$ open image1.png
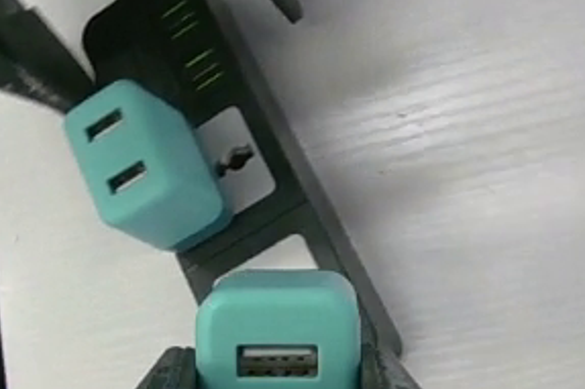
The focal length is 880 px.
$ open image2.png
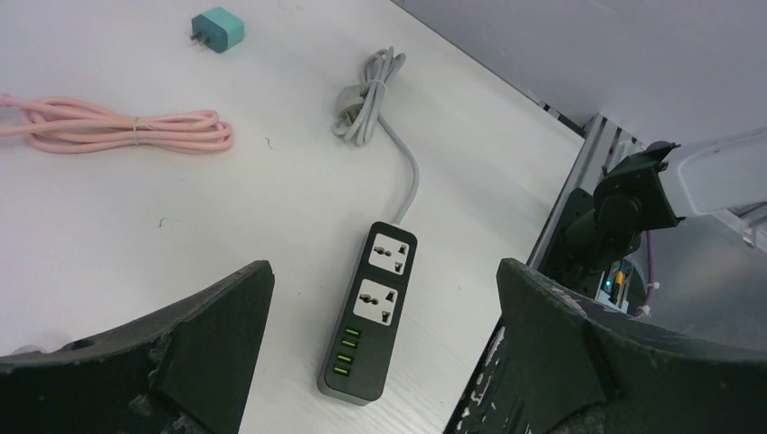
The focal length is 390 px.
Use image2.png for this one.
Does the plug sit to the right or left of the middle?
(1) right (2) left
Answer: (2) left
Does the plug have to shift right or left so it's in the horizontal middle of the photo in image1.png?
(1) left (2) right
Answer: (2) right
